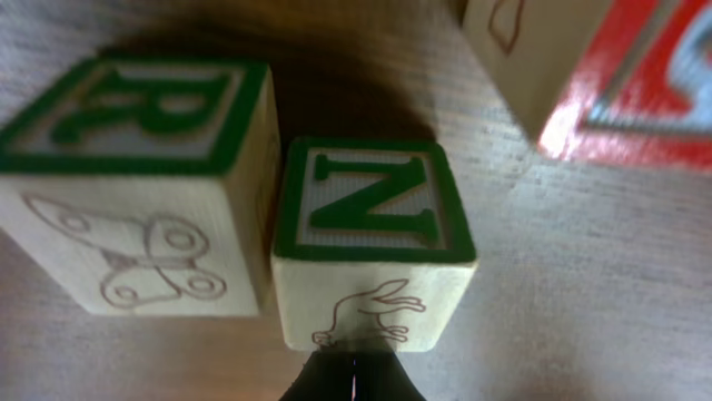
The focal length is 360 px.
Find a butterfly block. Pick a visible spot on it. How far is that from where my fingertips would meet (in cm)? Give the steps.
Where the fingertips would meet: pixel (352, 332), depth: about 9.5 cm
Butterfly block: pixel (139, 152), depth: about 4.1 cm
Forward = object depth - fingertip depth = 4.1 - 9.5 = -5.4 cm
Right of the fingertips: about -2.4 cm
Down from the fingertips: about -4.0 cm
Distance = sqrt(forward^2 + right^2 + down^2) = sqrt((-5.4)^2 + (-2.4)^2 + (-4.0)^2) = 7.1 cm
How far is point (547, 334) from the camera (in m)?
0.136
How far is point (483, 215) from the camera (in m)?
0.088
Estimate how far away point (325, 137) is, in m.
0.069
